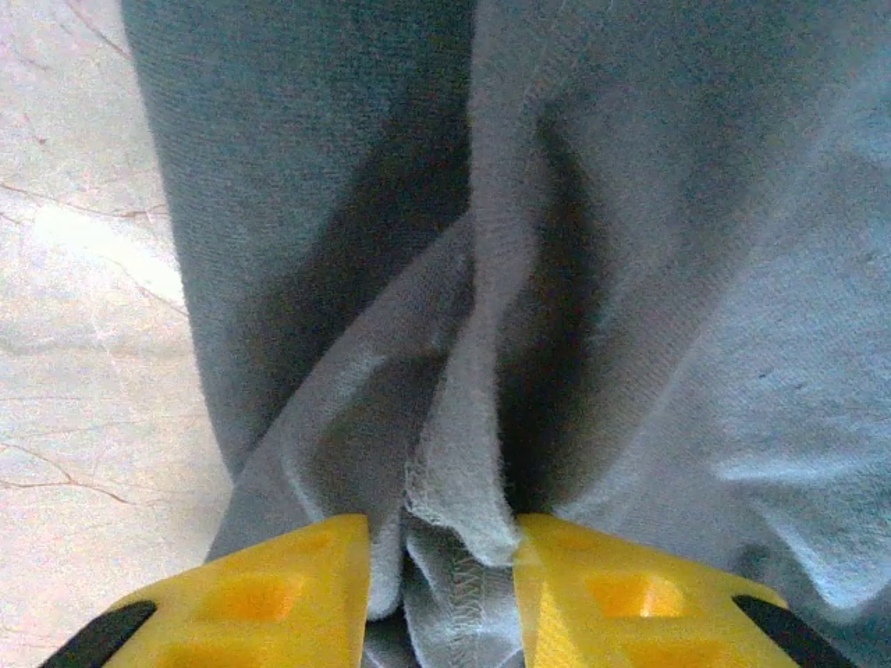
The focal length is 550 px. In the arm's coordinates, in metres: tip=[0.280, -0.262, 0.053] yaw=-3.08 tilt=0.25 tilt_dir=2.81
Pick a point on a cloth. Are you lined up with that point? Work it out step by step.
Cloth: pixel (543, 256)
Where the gripper would land: (438, 530)
Error right in the picture ~ 0.017 m
Error up in the picture ~ 0.047 m
Picture right, in the arm's axes = (cos(yaw), sin(yaw)) = (cos(-3.08), sin(-3.08)) = (-0.998, -0.062)
Picture up, in the arm's axes = (-sin(yaw), cos(yaw)) = (0.062, -0.998)
Move = error right * picture right + error up * picture up = 0.017 * (-0.998, -0.062) + 0.047 * (0.062, -0.998) = (-0.014, -0.048) m
Goal = tip + move = (0.280, -0.262) + (-0.014, -0.048) = (0.266, -0.310) m
Length of the move = sqrt((-0.014)**2 + (-0.048)**2) = 0.050 m
Lined up (within 0.02 m)? 0.050 >= 0.02, so no
